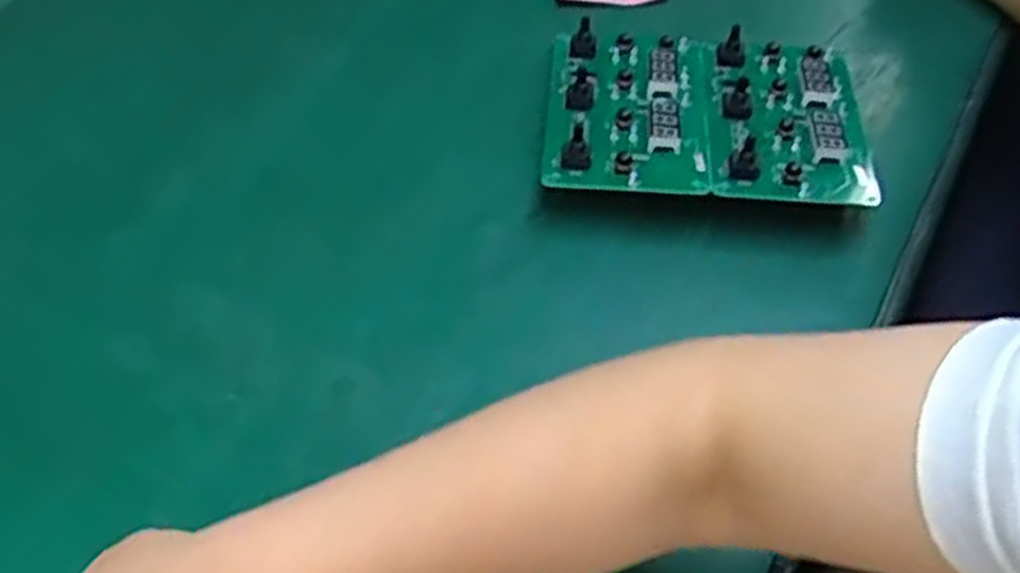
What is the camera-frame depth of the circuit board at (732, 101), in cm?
63.9
